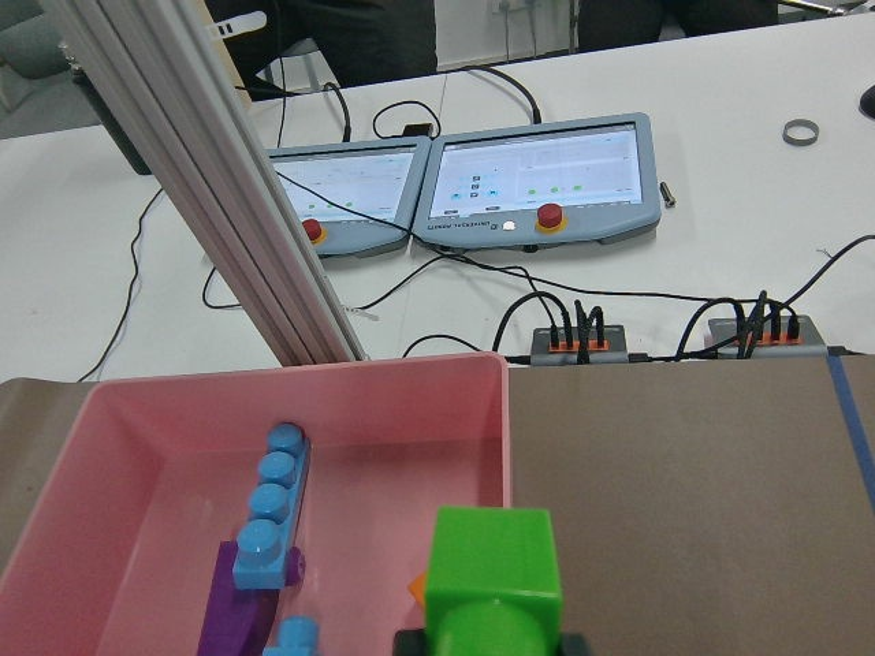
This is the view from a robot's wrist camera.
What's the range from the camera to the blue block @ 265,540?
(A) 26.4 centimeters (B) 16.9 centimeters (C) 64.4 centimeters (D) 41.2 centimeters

(D) 41.2 centimeters

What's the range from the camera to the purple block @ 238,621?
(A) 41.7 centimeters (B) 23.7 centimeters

(A) 41.7 centimeters

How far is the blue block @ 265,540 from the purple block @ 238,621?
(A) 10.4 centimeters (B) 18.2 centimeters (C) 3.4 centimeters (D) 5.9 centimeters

(D) 5.9 centimeters

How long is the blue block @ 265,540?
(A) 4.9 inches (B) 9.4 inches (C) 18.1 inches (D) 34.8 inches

(A) 4.9 inches

